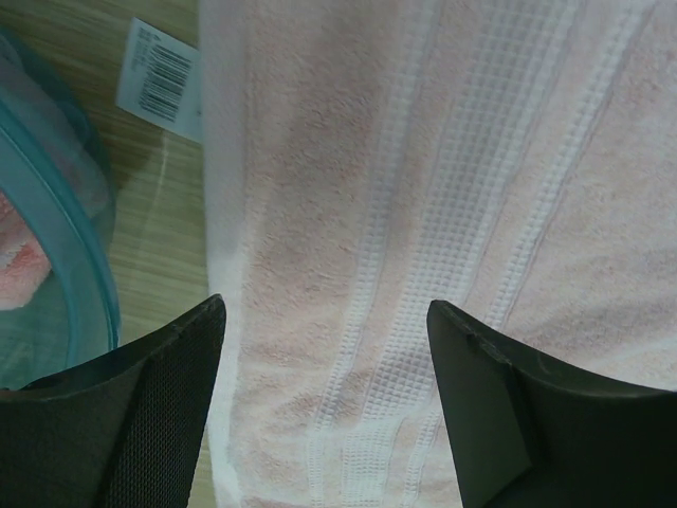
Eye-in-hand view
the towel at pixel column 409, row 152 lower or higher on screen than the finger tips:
Higher.
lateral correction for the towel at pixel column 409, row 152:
Right.
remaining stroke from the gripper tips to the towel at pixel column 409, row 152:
0.044 m.
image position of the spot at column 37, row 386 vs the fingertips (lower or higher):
Lower.
